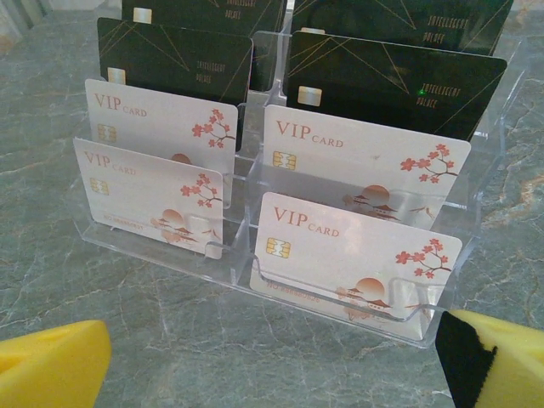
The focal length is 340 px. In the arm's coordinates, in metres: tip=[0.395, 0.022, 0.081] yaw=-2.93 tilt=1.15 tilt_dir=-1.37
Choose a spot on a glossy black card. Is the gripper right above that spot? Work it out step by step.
Glossy black card: pixel (465, 25)
Going straight down, the gripper lands at: (271, 385)
Error right in the picture ≈ 0.080 m
Error up in the picture ≈ 0.109 m
Picture right, in the arm's axes = (cos(yaw), sin(yaw)) = (cos(-2.93), sin(-2.93)) = (-0.978, -0.210)
Picture up, in the arm's axes = (-sin(yaw), cos(yaw)) = (0.210, -0.978)
Move = error right × picture right + error up × picture up = 0.080 × (-0.978, -0.210) + 0.109 × (0.210, -0.978) = (-0.055, -0.123) m
New position = tip + move = (0.395, 0.022) + (-0.055, -0.123) = (0.340, -0.101) m
Length of the move = √((-0.055)² + (-0.123)²) = 0.135 m
Lined up (within 0.02 m)? 0.135 ≥ 0.02, so no
